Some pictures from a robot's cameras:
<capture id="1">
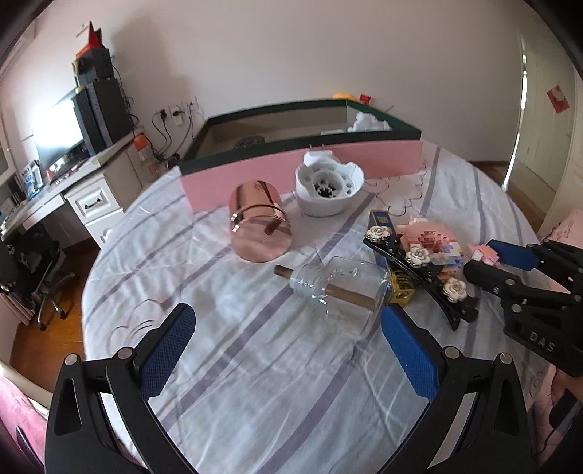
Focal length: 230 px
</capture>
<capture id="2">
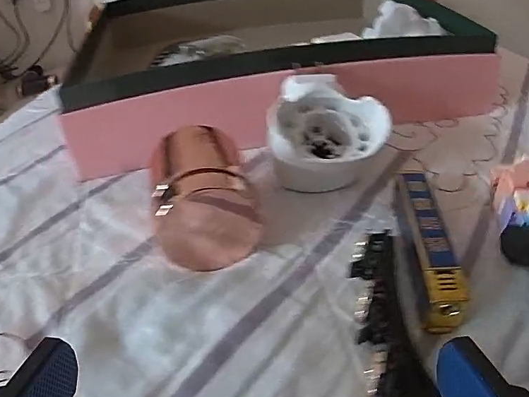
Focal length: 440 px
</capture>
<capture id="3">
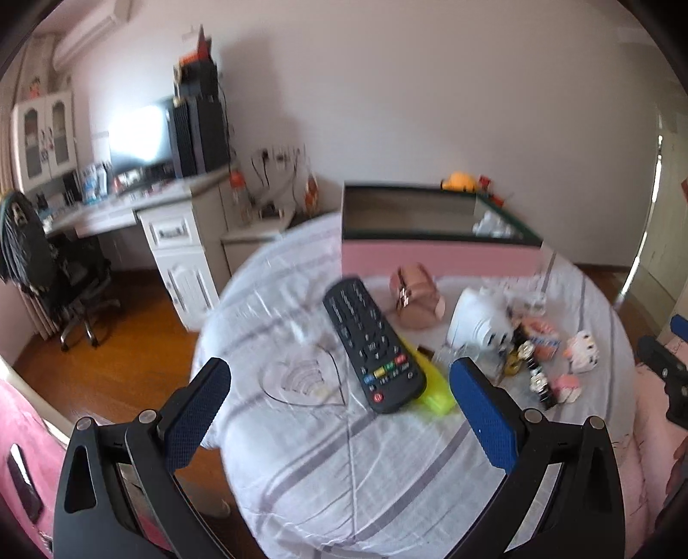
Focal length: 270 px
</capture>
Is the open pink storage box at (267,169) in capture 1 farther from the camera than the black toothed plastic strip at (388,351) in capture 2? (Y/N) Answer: Y
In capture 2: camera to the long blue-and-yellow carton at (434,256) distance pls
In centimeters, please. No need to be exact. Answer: ~16 centimetres
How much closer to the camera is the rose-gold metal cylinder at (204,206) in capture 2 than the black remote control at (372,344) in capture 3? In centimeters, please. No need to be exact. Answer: 3 centimetres
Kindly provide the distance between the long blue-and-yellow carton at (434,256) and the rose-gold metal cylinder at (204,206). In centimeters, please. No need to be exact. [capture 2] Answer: ~9 centimetres
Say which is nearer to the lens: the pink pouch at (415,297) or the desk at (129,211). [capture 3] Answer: the pink pouch
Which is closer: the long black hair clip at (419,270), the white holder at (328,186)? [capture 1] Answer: the long black hair clip
